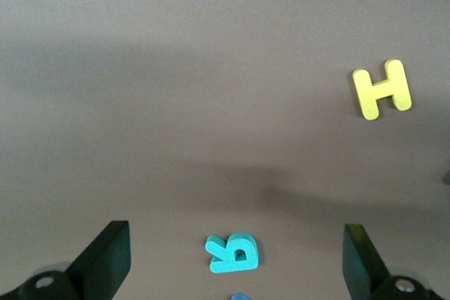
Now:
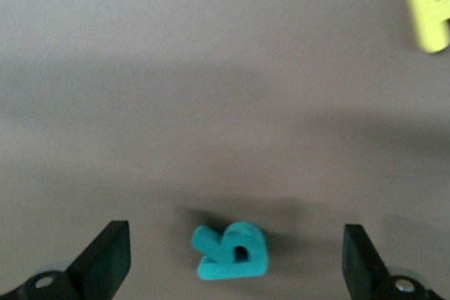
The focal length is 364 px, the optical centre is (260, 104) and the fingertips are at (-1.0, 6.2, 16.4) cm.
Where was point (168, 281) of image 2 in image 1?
[188, 274]
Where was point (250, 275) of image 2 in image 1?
[246, 269]
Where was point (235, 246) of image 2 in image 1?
[235, 249]
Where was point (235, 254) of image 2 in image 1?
[235, 254]
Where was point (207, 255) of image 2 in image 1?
[216, 256]
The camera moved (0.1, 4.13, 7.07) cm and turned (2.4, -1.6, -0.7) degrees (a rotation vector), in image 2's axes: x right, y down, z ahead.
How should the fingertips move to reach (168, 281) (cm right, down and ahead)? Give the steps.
Match in image 1: (188, 274)
Lens distortion: small
Corrected for the turn = (188, 274) rotated by (-2.4, 1.6, 0.7) degrees = (195, 291)
Shift in x = 195 - 168 = 27 px
Pixels from centre = 195 - 260 = -65 px
Depth = (focal length · move right - pixels from centre · move ahead) / shift = (364 · 0.1 - (-65) · 7.07) / 27 = (36.4 - (-459.55)) / 27 = 495.95 / 27 = 18.4 cm
Right of the camera = (x - centre x) · depth / focal length = (168 - 260) · 18.4 / 364 = -4.7 cm
Down from the camera = (y - centre y) · depth / focal length = (281 - 104) · 18.4 / 364 = 8.9 cm
From the fingertips = (right, down, depth) - fingertips = (-4.7, 8.9, 18.4) - (-1.0, 6.2, 16.4) = (-3.7, 2.7, 2.0) cm
Between the fingers? no
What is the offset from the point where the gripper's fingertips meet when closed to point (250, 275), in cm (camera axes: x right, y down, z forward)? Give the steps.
Match in image 1: (246, 269)
Lens distortion: small
Corrected for the turn = (246, 269) rotated by (-2.4, 1.6, 0.7) degrees = (254, 287)
Shift in y = 287 - 275 = 12 px
Pixels from centre = 287 - 104 = 183 px
Depth = (focal length · move down - pixels from centre · move ahead) / shift = (364 · 4.13 - 183 · 7.07) / 12 = (1503.32 - 1293.81) / 12 = 209.51 / 12 = 17.5 cm
Right of the camera = (x - centre x) · depth / focal length = (250 - 260) · 17.5 / 364 = -0.5 cm
Down from the camera = (y - centre y) · depth / focal length = (275 - 104) · 17.5 / 364 = 8.2 cm
From the fingertips = (right, down, depth) - fingertips = (-0.5, 8.2, 17.5) - (-1.0, 6.2, 16.4) = (0.5, 2.0, 1.1) cm
Between the fingers? no
